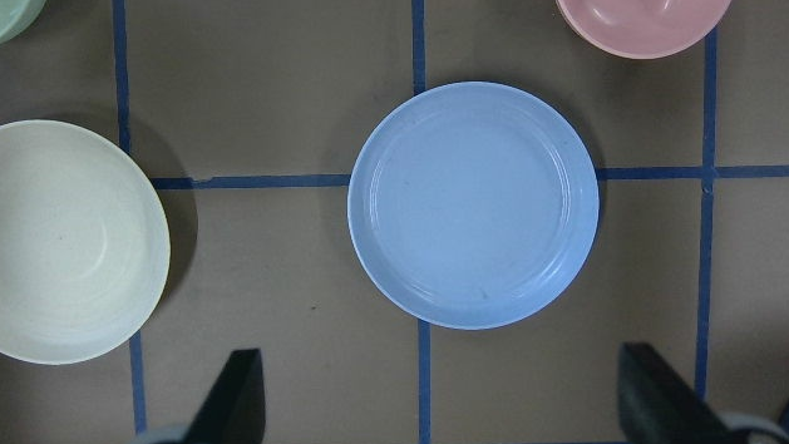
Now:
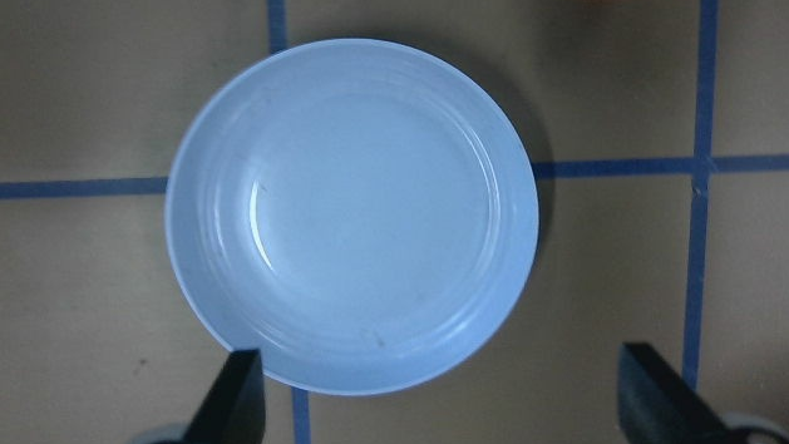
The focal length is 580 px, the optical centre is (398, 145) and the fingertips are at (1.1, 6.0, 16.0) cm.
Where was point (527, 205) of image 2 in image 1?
[590, 197]
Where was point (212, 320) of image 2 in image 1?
[374, 274]
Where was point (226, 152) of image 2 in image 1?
[385, 158]
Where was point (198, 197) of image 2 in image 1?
[366, 189]
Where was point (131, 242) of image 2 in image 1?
[312, 219]
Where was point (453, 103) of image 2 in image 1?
[539, 126]
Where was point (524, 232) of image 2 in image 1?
[588, 217]
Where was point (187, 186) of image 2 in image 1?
[360, 181]
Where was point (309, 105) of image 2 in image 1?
[441, 127]
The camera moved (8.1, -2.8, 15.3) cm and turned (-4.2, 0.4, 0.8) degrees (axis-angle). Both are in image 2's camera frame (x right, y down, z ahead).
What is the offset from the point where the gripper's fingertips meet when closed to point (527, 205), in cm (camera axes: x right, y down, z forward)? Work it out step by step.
Match in image 1: (590, 197)
Lens distortion: small
Without the rotation = (590, 197) rotated by (4.2, -0.4, -0.8) degrees = (585, 152)
Disparity in x = 585 - 527 = 58 px
Pixels from centre = 585 - 398 = 187 px
Depth = (focal length * move right - pixels from centre * move ahead) / disparity = (580 * 8.1 - 187 * 15.3) / 58 = (4698 - 2861.1) / 58 = 1836.9 / 58 = 31.7 cm
Right of the camera = (x - centre x) * depth / focal length = (527 - 398) * 31.7 / 580 = 7.1 cm
Down from the camera = (y - centre y) * depth / focal length = (205 - 145) * 31.7 / 580 = 3.3 cm
From the fingertips = (right, down, depth) - fingertips = (7.1, 3.3, 31.7) - (1.1, 6.0, 16.0) = (6.0, -2.7, 15.7) cm
Would closing now pinch that exact spot? no
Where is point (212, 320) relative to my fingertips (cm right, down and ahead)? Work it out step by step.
Match in image 1: (374, 274)
Lens distortion: small
Without the rotation = (374, 274) rotated by (4.2, -0.4, -0.8) degrees = (372, 230)
Disparity in x = 372 - 212 = 160 px
Pixels from centre = 372 - 398 = -26 px
Depth = (focal length * move right - pixels from centre * move ahead) / disparity = (580 * 8.1 - (-26) * 15.3) / 160 = (4698 - (-397.8)) / 160 = 5095.8 / 160 = 31.8 cm
Right of the camera = (x - centre x) * depth / focal length = (212 - 398) * 31.8 / 580 = -10.2 cm
Down from the camera = (y - centre y) * depth / focal length = (320 - 145) * 31.8 / 580 = 9.6 cm
From the fingertips = (right, down, depth) - fingertips = (-10.2, 9.6, 31.8) - (1.1, 6.0, 16.0) = (-11.3, 3.6, 15.8) cm
Would closing now pinch that exact spot? no
